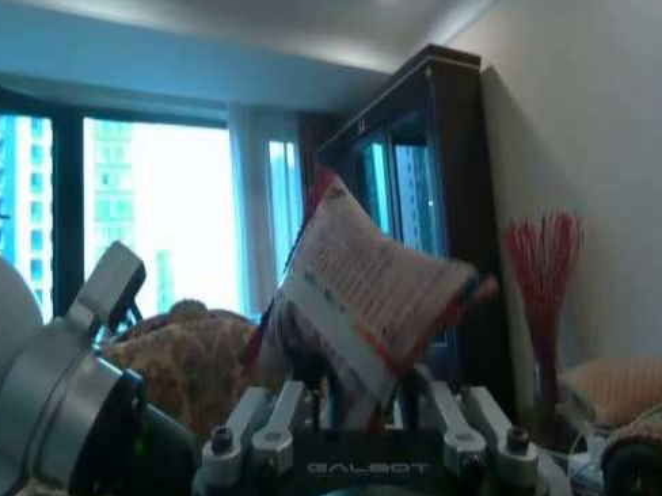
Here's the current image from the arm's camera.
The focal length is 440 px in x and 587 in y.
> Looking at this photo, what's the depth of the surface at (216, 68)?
Its depth is about 2.870m.
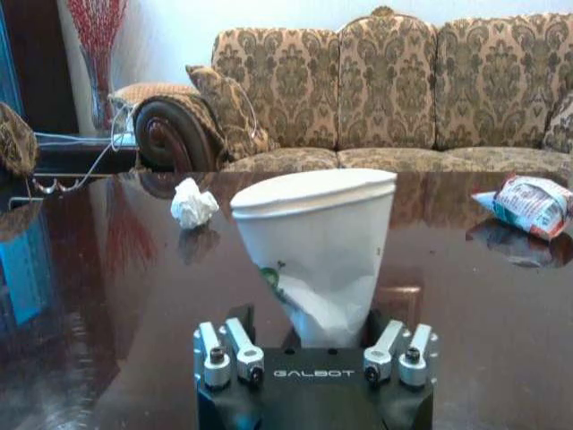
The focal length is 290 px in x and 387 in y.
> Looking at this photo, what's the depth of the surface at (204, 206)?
Its depth is about 0.384m.
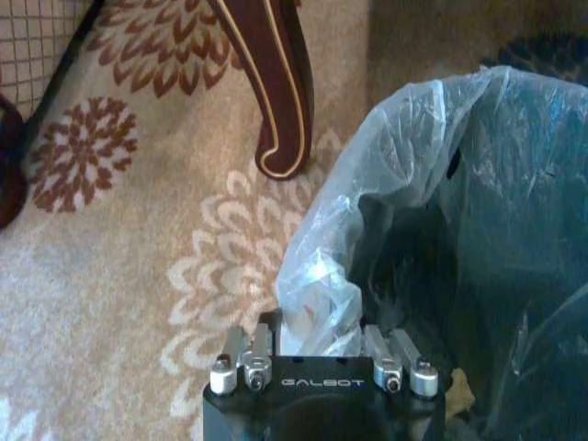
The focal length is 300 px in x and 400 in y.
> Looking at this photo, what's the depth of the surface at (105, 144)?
Its depth is about 0.602m.
